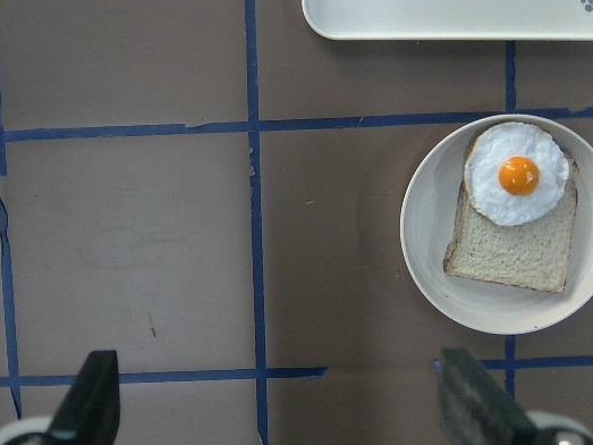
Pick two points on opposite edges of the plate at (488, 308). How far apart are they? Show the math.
Actual size ≈ 19.9 cm
Edge pixels: (496, 116), (496, 333)
Apparent size = 333 − 116 = 217 px
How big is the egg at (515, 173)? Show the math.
Actual size ≈ 9.2 cm
Edge pixels: (492, 221), (539, 127)
Apparent size = √((539 − 492)² + (221 − 127)²) = 105 px
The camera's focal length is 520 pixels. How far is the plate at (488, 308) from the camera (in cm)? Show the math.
Distance = focal length × actual size ÷ apparent size = 520 × 19.9 ÷ 217 = 47.7 cm
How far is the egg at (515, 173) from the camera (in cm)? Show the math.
Distance = focal length × actual size ÷ apparent size = 520 × 9.2 ÷ 105 = 45.6 cm
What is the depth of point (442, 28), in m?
0.481
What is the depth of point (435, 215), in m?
0.491
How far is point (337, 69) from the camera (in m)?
0.486
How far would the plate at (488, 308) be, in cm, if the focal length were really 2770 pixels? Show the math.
Distance = focal length × actual size ÷ apparent size = 2770 × 19.9 ÷ 217 = 254.0 cm
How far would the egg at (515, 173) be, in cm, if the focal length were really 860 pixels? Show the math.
Distance = focal length × actual size ÷ apparent size = 860 × 9.2 ÷ 105 = 75.4 cm
